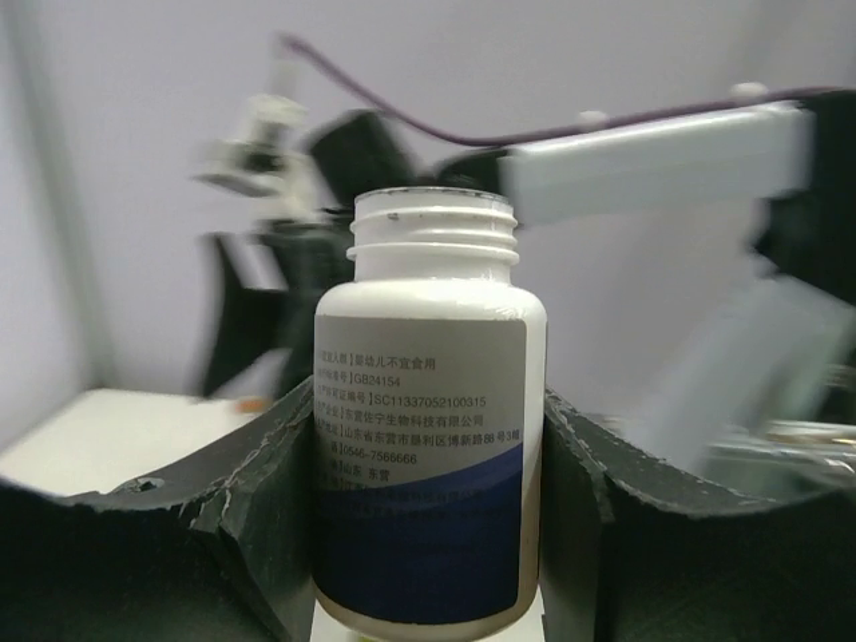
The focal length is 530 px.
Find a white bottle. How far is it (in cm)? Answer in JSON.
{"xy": [432, 347], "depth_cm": 9.2}
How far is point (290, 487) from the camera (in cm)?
9.8
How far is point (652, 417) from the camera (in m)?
0.410
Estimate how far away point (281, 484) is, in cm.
9.2
